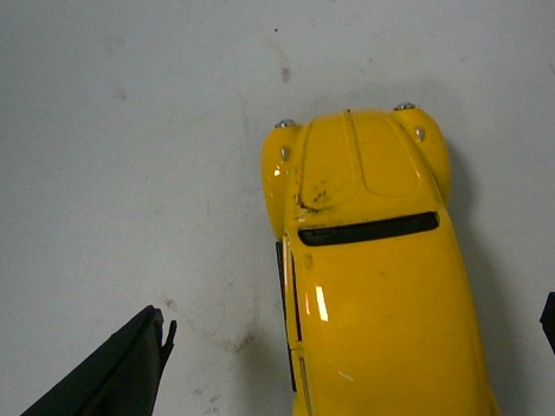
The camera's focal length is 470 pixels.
### Where does the toy at pixel (394,404) sit laterally compared with the fingertips? Roughly is fine.
right 1 cm

### Depth to the toy at pixel (394,404), please. Roughly is fine.
9 cm

